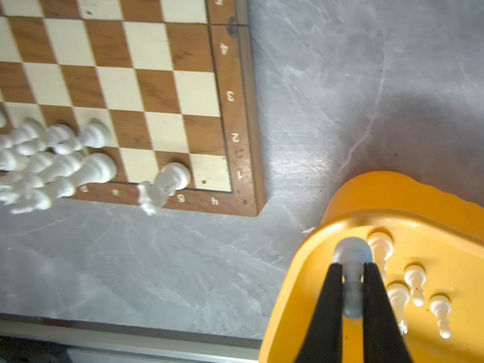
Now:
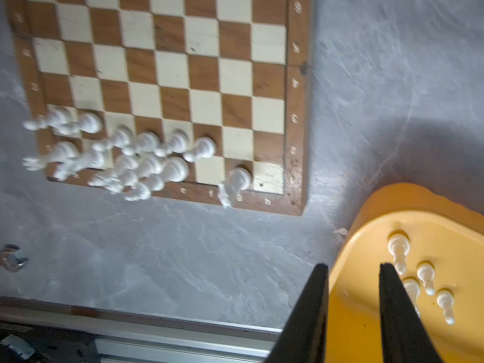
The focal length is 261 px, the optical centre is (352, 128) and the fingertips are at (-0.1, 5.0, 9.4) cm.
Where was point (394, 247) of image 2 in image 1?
[374, 249]
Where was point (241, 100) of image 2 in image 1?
[160, 76]
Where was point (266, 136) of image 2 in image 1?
[199, 121]
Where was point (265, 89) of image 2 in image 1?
[188, 59]
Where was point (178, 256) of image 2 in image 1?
[133, 264]
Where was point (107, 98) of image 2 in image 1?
[4, 85]
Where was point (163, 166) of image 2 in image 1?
[81, 165]
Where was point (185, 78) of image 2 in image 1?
[88, 52]
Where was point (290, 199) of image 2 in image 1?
[240, 197]
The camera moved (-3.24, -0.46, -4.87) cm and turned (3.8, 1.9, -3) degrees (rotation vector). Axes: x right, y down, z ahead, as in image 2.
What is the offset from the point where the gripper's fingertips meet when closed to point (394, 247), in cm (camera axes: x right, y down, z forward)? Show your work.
Same point in image 1: (374, 249)
Lens distortion: small
Corrected for the turn = (374, 249) rotated by (-3.8, -1.9, 3) degrees = (359, 271)
Disparity in x = 359 − 394 = -35 px
Pixels from centre = 359 − 352 = 7 px
Depth = (focal length × move right − pixels from centre × move ahead) ÷ disparity = (261 × (-3.24) − 7 × (-4.87)) ÷ (-35) = (-845.64 − (-34.09)) ÷ (-35) = -811.55 ÷ (-35) = 23.2 cm
Right of the camera ≈ 3.8 cm
Down from the camera ≈ 9.9 cm
From the fingertips = (right, down, depth) − fingertips = (3.8, 9.9, 23.2) − (-0.1, 5.0, 9.4) = (3.9, 4.9, 13.8) cm
Is that point where the fingertips would close? no
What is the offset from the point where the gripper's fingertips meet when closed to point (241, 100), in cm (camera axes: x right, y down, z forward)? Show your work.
Same point in image 1: (160, 76)
Lens distortion: small
Corrected for the turn = (160, 76) rotated by (-3.8, -1.9, 3) degrees = (151, 82)
Disparity in x = 151 − 241 = -90 px
Pixels from centre = 151 − 352 = -201 px
Depth = (focal length × move right − pixels from centre × move ahead) ÷ disparity = (261 × (-3.24) − (-201) × (-4.87)) ÷ (-90) = (-845.64 − 978.87) ÷ (-90) = -1824.51 ÷ (-90) = 20.3 cm
Right of the camera ≈ -8.6 cm
Down from the camera ≈ -2.0 cm
From the fingertips = (right, down, depth) − fingertips = (-8.6, -2.0, 20.3) − (-0.1, 5.0, 9.4) = (-8.5, -7.0, 10.9) cm
Is that point where the fingertips would close? no
